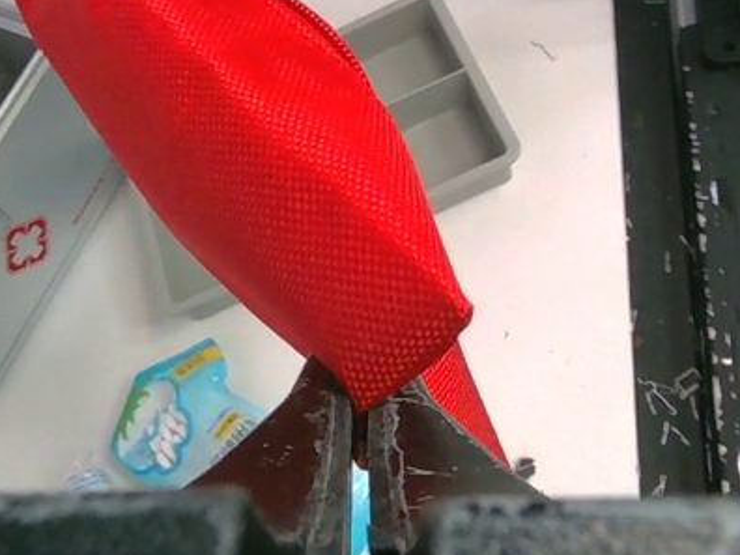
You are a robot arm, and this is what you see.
camera to the spot at pixel x=25, y=342 distance pls
(A) 37.2 cm
(B) 54.5 cm
(C) 79.8 cm
Answer:
B
Along the viewing direction, how far away is the spot at pixel x=483, y=464?
(A) 4.7 cm
(B) 8.6 cm
Answer:
B
How far does the spot at pixel x=415, y=251 lie from the point of view of this shot?
(A) 10.0 cm
(B) 7.0 cm
Answer:
A
Depth reading at the spot at pixel x=116, y=219?
(A) 56.2 cm
(B) 111.0 cm
Answer:
A
Guess how far the spot at pixel x=724, y=228 is from the lens.
(A) 94.0 cm
(B) 44.8 cm
Answer:
B
how far away is the spot at pixel x=247, y=481 from the camera in this shot
(A) 8.2 cm
(B) 5.5 cm
(C) 17.8 cm
(D) 12.1 cm
Answer:
A
Distance of the spot at pixel x=415, y=251 relative to the spot at pixel x=25, y=342?
(A) 28.5 cm
(B) 50.6 cm
Answer:
B
